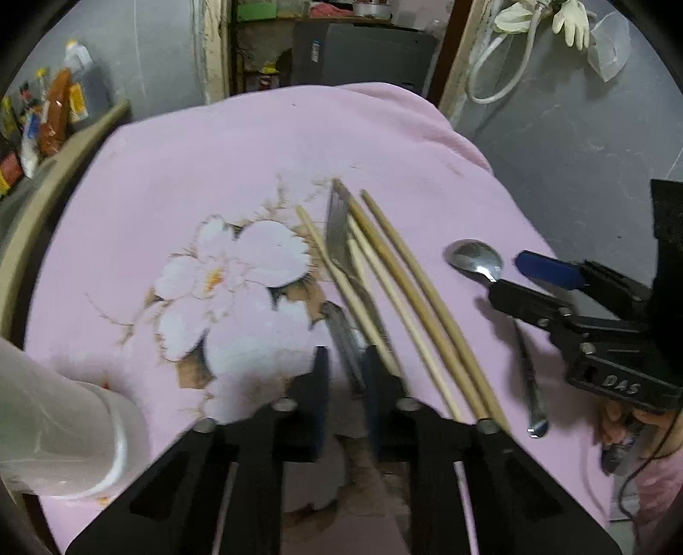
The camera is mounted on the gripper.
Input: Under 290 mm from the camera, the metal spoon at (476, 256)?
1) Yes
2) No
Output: 1
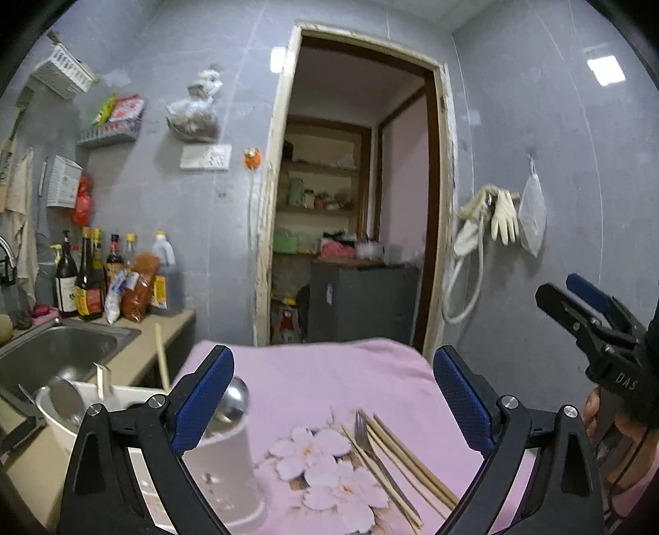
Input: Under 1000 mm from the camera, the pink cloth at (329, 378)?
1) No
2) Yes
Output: 2
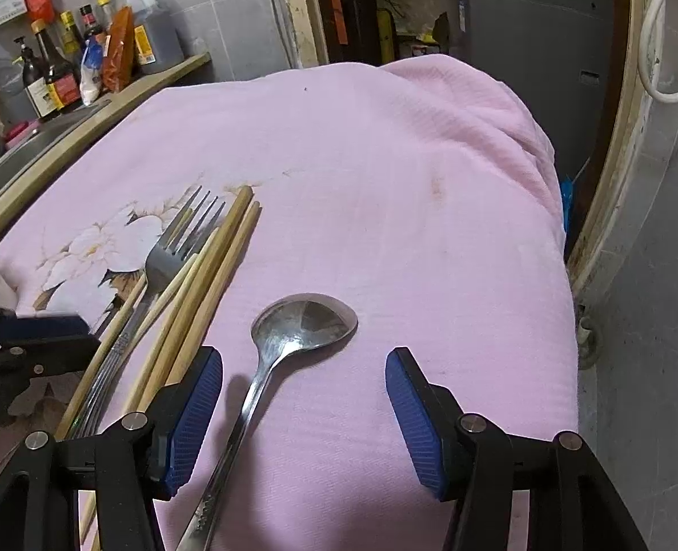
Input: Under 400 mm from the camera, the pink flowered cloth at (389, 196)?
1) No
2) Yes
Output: 2
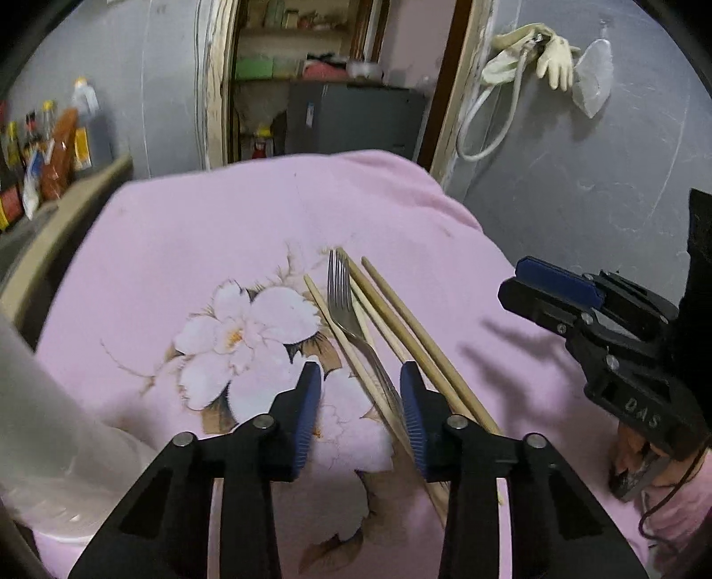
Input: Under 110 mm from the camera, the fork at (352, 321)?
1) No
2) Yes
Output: 1
